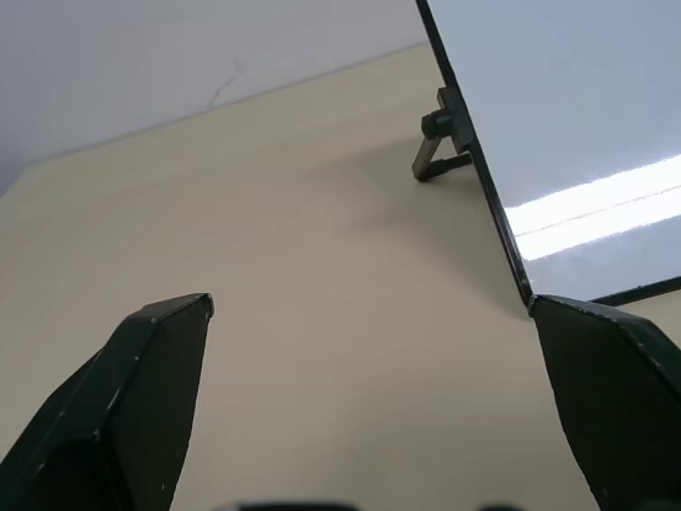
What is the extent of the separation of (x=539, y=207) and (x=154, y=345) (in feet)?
0.715

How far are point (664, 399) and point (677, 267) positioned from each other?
202mm

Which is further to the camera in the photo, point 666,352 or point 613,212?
point 613,212

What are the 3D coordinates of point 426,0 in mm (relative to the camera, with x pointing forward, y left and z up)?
(268, -47, 139)

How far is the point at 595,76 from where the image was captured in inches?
9.89

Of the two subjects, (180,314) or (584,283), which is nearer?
(180,314)

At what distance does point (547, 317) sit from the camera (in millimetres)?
98

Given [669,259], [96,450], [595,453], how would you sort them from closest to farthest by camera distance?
[96,450] → [595,453] → [669,259]

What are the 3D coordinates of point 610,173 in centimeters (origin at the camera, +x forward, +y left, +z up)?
(24.2, -13.4, 4.1)

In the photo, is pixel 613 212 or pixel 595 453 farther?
pixel 613 212

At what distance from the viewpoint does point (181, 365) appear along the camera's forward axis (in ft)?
0.270

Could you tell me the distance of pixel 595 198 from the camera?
241mm

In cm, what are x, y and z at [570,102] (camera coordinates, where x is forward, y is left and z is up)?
(25.1, -11.8, 7.8)

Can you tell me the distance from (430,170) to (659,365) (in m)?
0.274

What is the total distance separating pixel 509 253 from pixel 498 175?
4.0 centimetres

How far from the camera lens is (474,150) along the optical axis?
0.254m

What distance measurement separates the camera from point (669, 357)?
0.069 metres

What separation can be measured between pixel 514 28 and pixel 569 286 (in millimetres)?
139

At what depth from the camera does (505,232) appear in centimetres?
24.4

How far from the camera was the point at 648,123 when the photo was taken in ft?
0.799

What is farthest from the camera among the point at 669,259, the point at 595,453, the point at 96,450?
the point at 669,259

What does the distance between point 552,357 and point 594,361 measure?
1.5 centimetres

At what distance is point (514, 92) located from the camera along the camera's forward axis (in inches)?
10.05
